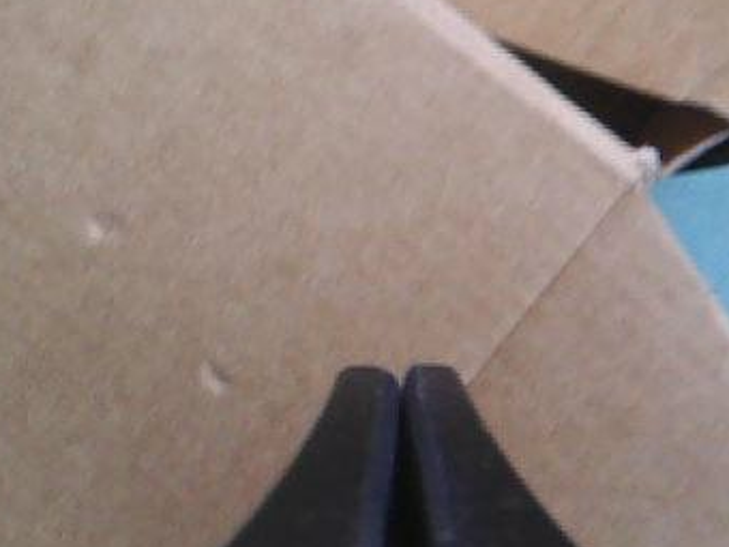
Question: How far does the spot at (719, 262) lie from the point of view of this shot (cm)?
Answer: 26.6 centimetres

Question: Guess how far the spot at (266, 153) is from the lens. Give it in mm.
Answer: 165 millimetres

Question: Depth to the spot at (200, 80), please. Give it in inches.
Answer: 6.5 inches

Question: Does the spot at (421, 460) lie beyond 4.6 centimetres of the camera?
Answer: yes

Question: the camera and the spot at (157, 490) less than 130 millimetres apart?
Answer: no

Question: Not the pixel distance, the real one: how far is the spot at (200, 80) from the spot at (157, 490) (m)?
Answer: 0.064 metres

